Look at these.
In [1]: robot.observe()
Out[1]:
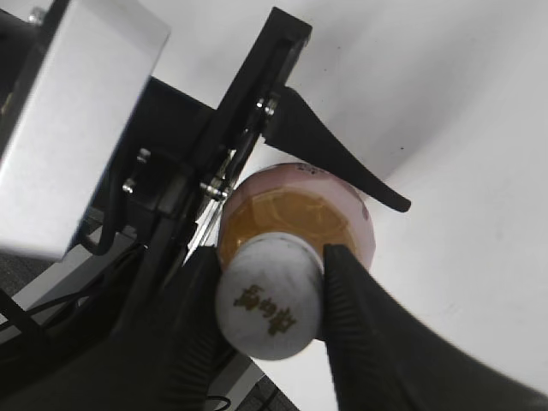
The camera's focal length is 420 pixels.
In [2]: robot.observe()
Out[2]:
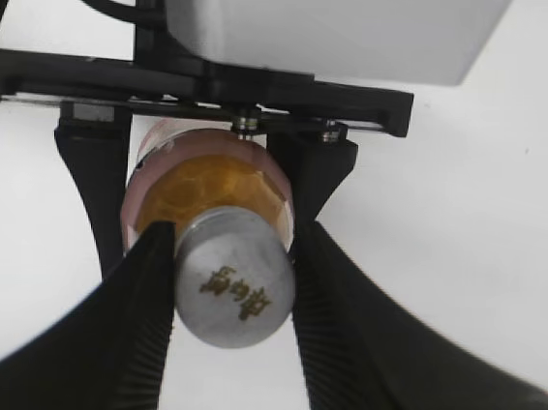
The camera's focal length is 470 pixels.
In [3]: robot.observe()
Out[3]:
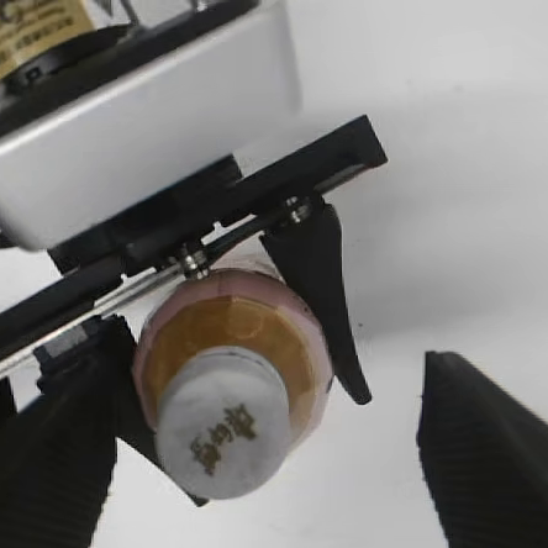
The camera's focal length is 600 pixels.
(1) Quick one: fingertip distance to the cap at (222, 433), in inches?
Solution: 0.8 in.
